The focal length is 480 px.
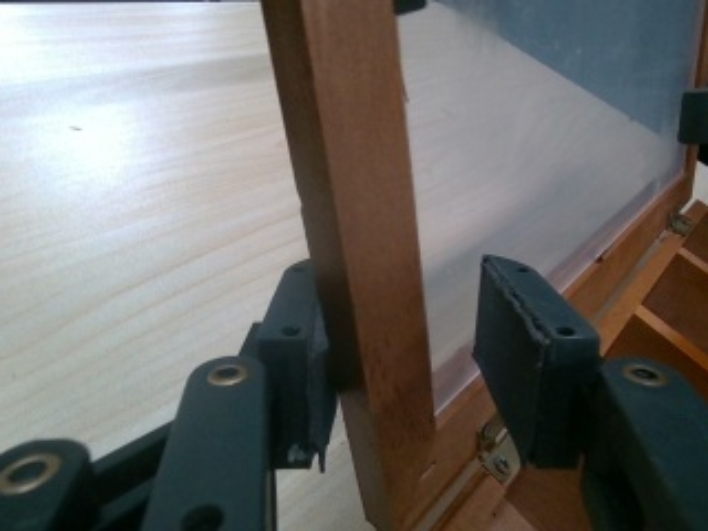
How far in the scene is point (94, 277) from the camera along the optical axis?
0.18m

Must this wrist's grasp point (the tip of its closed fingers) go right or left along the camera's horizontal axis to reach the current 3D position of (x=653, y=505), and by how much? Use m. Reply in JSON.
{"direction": "right", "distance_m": 0.020}

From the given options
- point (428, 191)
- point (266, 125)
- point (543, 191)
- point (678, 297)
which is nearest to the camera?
point (428, 191)

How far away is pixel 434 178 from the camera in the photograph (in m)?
0.09

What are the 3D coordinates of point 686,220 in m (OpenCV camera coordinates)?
(0.166, -0.023, 0.236)

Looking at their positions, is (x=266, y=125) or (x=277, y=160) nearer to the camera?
(x=277, y=160)

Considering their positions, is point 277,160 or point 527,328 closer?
point 527,328

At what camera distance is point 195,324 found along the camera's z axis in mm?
177

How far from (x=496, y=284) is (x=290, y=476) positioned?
101 mm

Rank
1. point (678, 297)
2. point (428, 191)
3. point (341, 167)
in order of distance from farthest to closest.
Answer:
point (678, 297)
point (428, 191)
point (341, 167)

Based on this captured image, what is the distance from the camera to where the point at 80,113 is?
0.785ft

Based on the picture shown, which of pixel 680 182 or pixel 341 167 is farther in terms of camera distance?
pixel 680 182

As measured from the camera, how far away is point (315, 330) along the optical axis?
0.243ft

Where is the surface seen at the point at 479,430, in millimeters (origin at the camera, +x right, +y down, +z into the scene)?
(26, 35, 100)

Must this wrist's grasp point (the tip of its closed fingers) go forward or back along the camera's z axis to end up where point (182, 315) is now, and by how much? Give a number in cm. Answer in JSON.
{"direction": "forward", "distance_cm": 6.6}

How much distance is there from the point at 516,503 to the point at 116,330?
148 millimetres

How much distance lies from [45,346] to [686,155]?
28.7 centimetres

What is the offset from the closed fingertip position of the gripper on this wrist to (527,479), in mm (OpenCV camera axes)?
(44, 62, 40)

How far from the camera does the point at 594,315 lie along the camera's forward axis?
0.554 ft

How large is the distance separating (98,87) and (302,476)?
0.23 meters

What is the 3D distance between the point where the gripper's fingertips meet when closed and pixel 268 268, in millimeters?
105

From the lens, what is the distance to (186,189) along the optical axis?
22.5 centimetres

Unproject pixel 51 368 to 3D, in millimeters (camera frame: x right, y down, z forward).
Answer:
(-96, 33, 151)

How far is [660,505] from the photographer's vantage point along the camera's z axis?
0.05 metres

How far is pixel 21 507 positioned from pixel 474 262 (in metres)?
0.08

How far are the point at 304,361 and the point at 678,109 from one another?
224 mm

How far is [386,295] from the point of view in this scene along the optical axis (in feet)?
0.24
